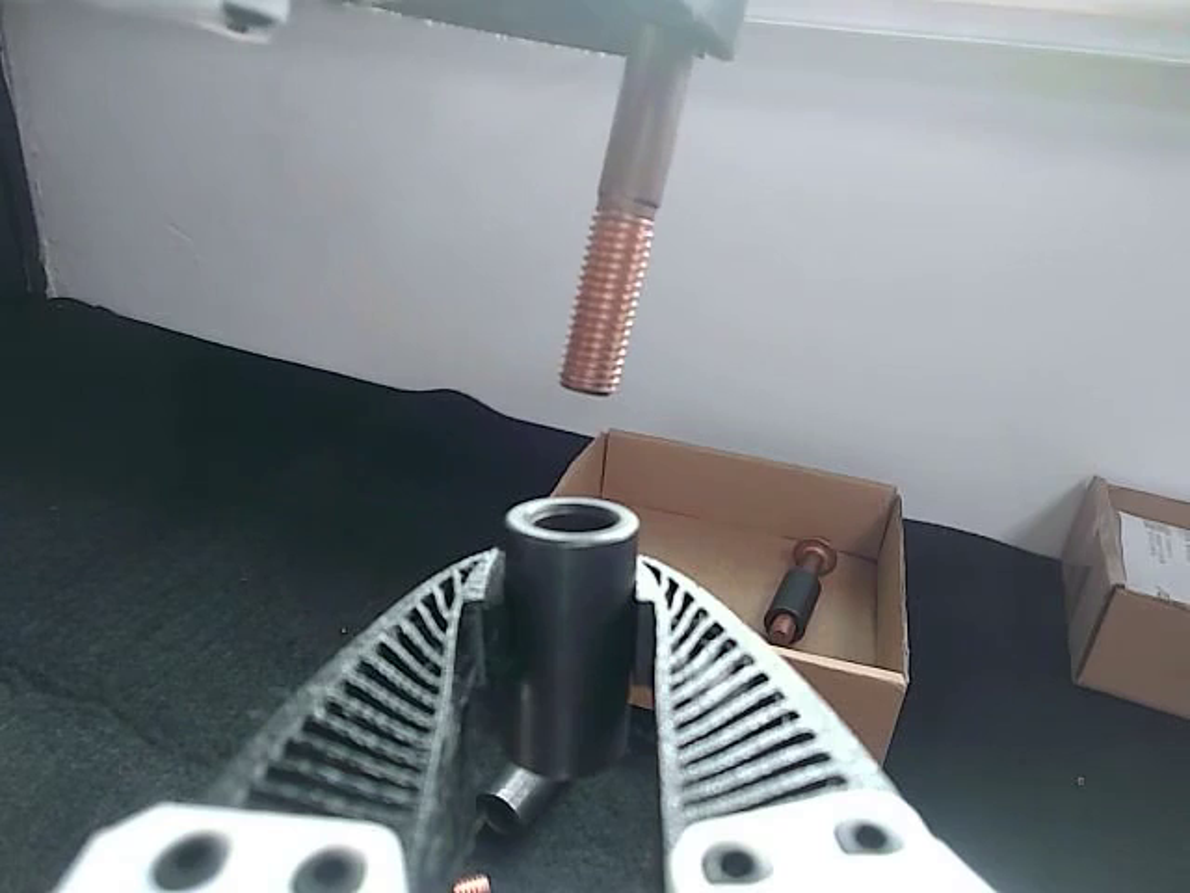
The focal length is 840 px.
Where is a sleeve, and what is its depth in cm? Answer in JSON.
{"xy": [568, 652], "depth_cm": 11.5}
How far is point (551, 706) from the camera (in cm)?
11.7
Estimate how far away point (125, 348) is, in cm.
61.5
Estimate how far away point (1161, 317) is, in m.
0.391
